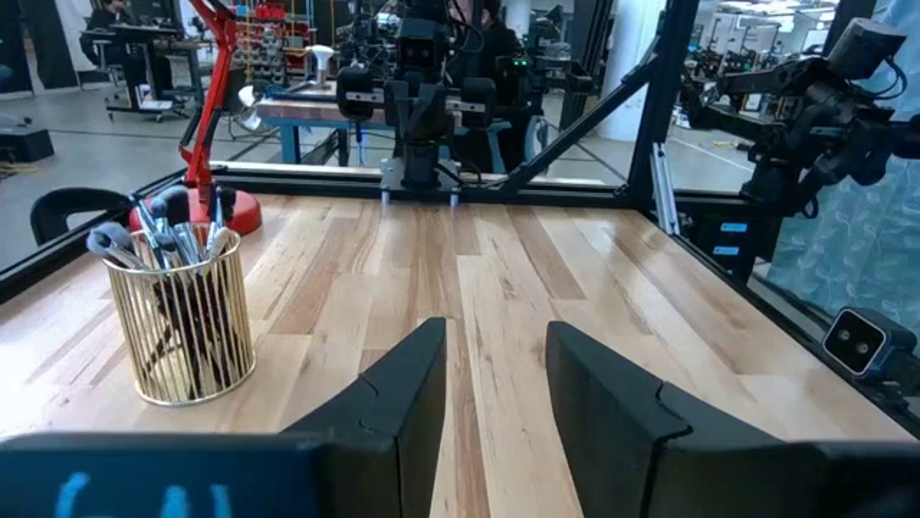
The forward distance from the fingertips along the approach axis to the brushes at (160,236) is 17.9 centimeters.
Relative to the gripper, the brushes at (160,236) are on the left.
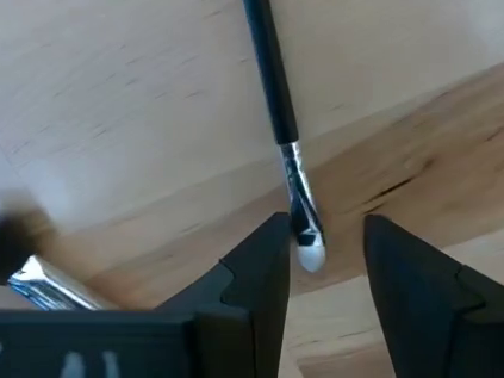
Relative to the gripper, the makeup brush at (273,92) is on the left.
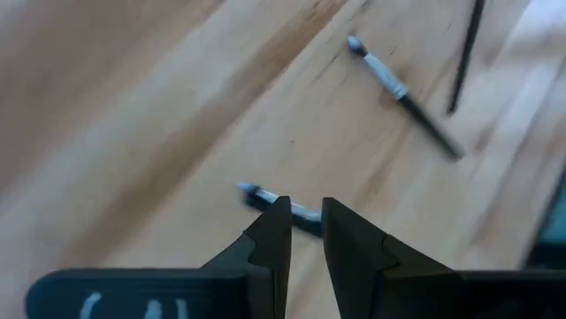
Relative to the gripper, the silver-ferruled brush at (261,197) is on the left.
